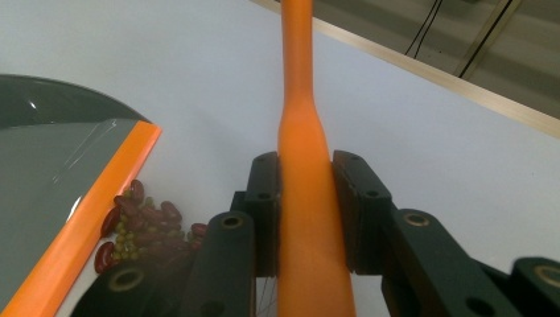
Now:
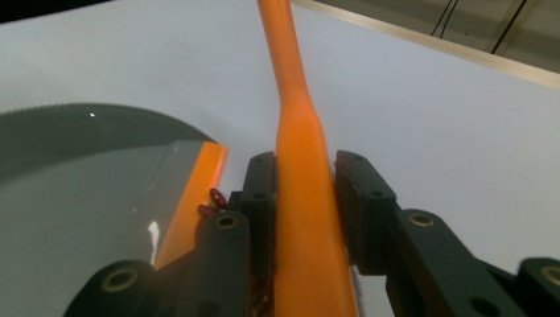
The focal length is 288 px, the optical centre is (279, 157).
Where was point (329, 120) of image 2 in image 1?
[270, 122]
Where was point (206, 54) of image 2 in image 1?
[161, 48]
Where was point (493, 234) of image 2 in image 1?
hidden
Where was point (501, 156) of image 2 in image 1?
[428, 167]
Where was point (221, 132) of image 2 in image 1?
[157, 126]
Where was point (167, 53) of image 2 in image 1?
[120, 43]
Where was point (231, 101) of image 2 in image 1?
[176, 96]
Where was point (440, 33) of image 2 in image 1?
[416, 49]
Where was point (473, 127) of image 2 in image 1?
[408, 138]
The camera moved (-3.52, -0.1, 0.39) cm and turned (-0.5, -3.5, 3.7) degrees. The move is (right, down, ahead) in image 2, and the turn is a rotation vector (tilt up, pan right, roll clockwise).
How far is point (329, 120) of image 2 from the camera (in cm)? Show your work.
Match in image 1: (270, 122)
Lens distortion: small
Corrected for the turn = (270, 122) rotated by (0.5, 3.5, -3.7) degrees = (285, 120)
Disparity in x = 285 - 329 = -44 px
Pixels from centre = 285 - 279 = 6 px
Depth = (focal length * move right - pixels from centre * move ahead) / disparity = (288 * (-3.52) - 6 * 0.39) / (-44) = (-1013.76 - 2.34) / (-44) = -1016.1 / (-44) = 23.1 cm
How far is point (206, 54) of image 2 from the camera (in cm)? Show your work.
Match in image 1: (161, 48)
Lens distortion: small
Corrected for the turn = (161, 48) rotated by (0.5, 3.5, -3.7) degrees = (174, 55)
Disparity in x = 174 - 206 = -32 px
Pixels from centre = 174 - 279 = -105 px
Depth = (focal length * move right - pixels from centre * move ahead) / disparity = (288 * (-3.52) - (-105) * 0.39) / (-32) = (-1013.76 - (-40.95)) / (-32) = -972.81 / (-32) = 30.4 cm
